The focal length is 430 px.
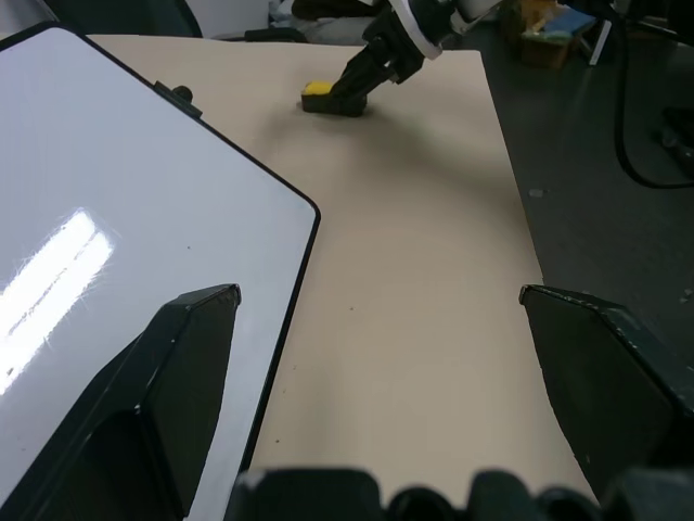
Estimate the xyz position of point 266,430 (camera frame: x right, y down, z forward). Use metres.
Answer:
(-0.039, 0.080, 0.204)

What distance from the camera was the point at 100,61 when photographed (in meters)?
0.253

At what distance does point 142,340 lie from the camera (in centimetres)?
6.8

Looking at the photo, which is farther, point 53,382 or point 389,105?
point 389,105

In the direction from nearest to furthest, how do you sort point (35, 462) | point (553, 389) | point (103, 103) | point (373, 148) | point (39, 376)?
point (35, 462)
point (553, 389)
point (39, 376)
point (103, 103)
point (373, 148)

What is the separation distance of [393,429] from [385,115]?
1.107ft

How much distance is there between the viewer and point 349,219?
326 mm

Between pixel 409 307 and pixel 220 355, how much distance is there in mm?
190

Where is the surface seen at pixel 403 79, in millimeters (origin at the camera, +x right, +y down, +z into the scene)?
(54, -176, 402)

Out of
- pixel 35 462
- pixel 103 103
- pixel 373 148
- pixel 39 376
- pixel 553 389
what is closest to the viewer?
pixel 35 462

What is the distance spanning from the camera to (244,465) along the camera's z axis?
0.190 meters

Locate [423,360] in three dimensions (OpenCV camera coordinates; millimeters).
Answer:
(43, 55, 240)

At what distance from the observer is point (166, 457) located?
0.205 feet

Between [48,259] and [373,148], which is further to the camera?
[373,148]

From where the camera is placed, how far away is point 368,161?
1.266 ft

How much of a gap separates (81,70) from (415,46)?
0.257 metres

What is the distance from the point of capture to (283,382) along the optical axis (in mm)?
223

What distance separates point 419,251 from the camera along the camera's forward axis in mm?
306

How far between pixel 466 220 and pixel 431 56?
153 millimetres

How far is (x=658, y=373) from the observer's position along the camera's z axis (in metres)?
0.061

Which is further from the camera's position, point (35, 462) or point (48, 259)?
point (48, 259)

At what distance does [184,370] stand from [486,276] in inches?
10.02
